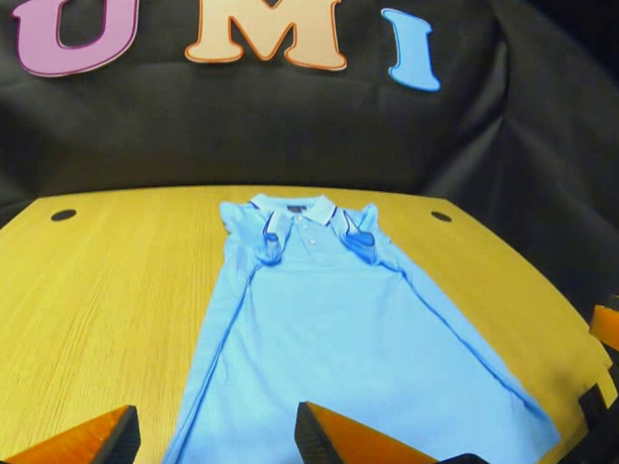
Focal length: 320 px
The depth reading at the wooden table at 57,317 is 24.6 cm.
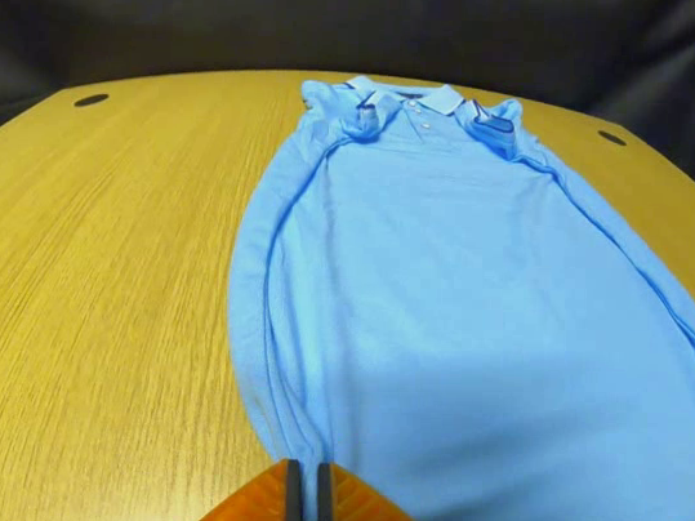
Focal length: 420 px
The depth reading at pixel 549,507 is 13.2 cm.
